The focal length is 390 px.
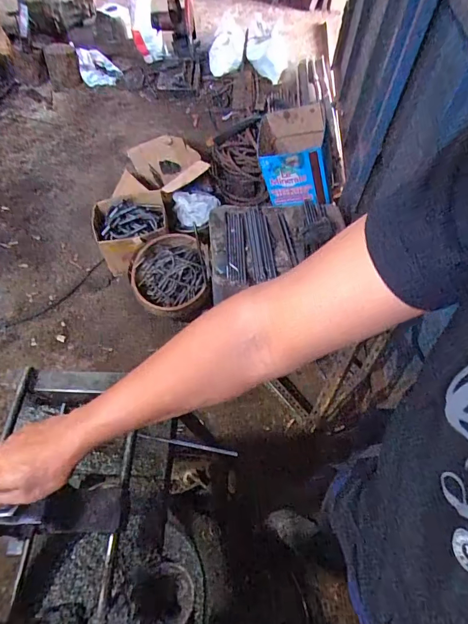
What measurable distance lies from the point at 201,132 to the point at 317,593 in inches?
88.36

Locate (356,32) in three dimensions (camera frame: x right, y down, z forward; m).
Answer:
(0.689, -1.574, 2.211)

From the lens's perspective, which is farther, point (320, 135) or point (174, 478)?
point (320, 135)

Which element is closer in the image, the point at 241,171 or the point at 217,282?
the point at 217,282

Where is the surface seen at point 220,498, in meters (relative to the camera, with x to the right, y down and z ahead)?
(-0.043, 0.578, 1.217)

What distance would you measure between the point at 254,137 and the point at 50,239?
1.104m

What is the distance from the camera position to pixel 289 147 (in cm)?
192.5

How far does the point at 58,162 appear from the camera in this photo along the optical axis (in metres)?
2.284

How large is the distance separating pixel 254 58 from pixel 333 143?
806 millimetres

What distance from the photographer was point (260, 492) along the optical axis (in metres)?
1.248

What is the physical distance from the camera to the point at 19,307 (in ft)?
5.369

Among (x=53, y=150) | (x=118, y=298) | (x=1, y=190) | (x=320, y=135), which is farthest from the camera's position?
(x=53, y=150)

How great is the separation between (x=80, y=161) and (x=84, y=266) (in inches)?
32.25

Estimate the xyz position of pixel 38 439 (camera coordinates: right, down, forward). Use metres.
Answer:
(-0.208, 0.136, 0.418)

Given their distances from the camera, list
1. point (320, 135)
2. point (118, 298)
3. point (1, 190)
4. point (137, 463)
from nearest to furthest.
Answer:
point (137, 463), point (118, 298), point (320, 135), point (1, 190)

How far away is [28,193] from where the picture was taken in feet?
6.753

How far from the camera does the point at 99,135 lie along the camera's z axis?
95.57 inches

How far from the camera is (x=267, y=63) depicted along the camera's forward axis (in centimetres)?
244.7

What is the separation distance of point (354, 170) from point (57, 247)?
136.8 cm

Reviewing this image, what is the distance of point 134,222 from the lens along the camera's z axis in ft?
5.361

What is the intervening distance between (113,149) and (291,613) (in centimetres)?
238.5

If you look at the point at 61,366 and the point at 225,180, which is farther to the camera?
the point at 225,180

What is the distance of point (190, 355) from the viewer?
0.336m
